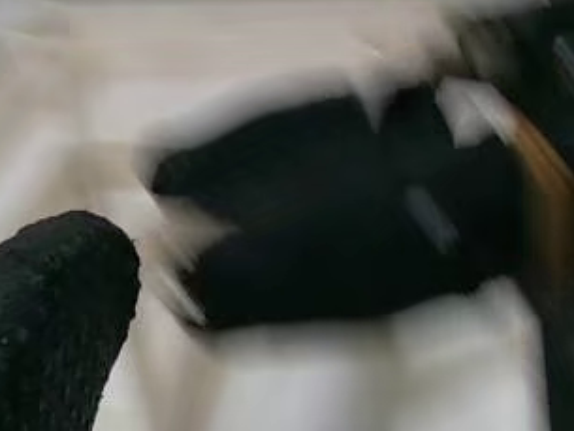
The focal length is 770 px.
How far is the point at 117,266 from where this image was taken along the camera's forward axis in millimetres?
98

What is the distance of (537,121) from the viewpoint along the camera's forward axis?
14.2cm

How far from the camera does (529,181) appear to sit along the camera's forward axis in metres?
0.138

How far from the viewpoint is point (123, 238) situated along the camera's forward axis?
0.336 feet

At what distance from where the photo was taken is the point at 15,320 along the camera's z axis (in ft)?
0.239

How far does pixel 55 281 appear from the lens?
3.19 inches

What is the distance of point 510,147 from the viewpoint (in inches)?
5.54
